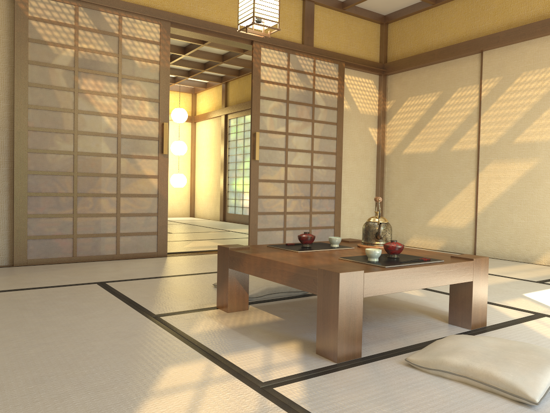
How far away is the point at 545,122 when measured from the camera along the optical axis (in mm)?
4645

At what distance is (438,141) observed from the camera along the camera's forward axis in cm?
570

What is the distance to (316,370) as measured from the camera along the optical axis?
1.75 metres

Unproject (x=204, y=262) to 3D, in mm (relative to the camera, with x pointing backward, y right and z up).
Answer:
(-4283, -635, -505)

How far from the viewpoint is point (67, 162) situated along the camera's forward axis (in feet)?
13.5

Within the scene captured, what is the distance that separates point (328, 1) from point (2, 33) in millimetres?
3554

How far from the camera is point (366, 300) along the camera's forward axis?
292cm

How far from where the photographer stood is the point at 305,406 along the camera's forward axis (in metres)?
1.46

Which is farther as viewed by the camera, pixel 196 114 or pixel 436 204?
pixel 196 114

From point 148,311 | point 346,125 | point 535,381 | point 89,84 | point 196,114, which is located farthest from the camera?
point 196,114

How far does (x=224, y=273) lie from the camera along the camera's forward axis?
2572 mm

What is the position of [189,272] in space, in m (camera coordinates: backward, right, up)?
(-3.74, -0.67, -0.52)

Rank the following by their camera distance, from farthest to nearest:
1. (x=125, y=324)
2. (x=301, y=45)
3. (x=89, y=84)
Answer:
(x=301, y=45)
(x=89, y=84)
(x=125, y=324)

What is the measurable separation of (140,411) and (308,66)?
15.6ft

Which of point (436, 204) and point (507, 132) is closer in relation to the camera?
point (507, 132)

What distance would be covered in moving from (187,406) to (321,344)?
0.65 meters

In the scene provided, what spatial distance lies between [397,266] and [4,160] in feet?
11.1

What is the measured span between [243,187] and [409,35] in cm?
451

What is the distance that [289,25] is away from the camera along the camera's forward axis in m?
5.49

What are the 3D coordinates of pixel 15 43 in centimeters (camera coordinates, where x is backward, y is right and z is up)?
(-384, -209, 131)

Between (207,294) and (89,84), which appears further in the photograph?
(89,84)

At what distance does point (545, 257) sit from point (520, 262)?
0.76 feet

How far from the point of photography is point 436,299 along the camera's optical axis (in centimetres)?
298
